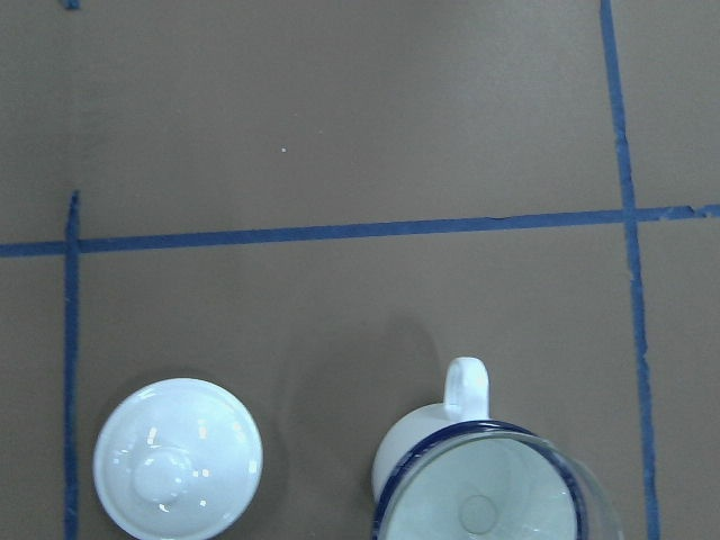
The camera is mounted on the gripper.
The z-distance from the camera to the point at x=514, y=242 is 14.9 in.
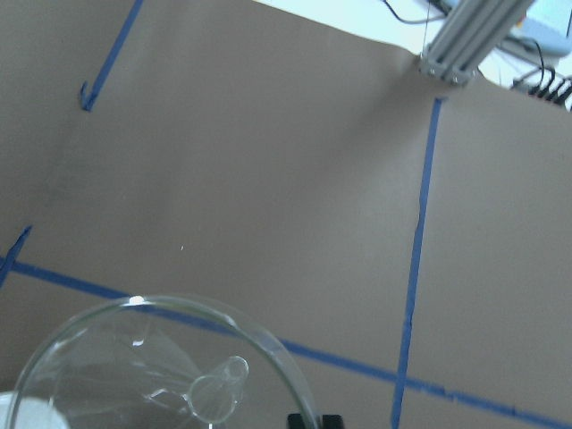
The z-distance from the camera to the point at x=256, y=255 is 17.2 in.
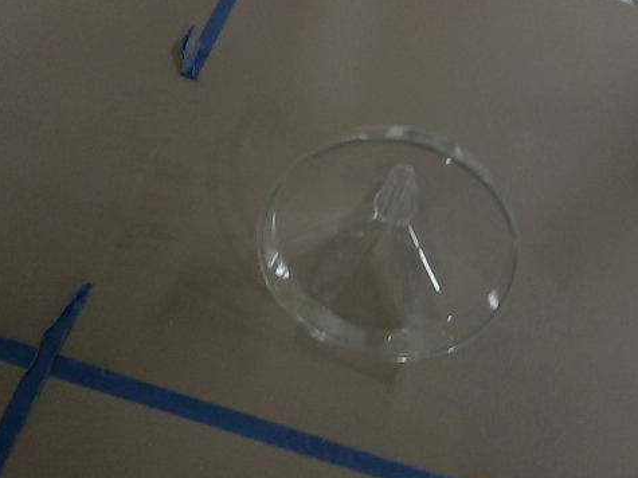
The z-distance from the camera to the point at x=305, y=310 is 12.2 in.
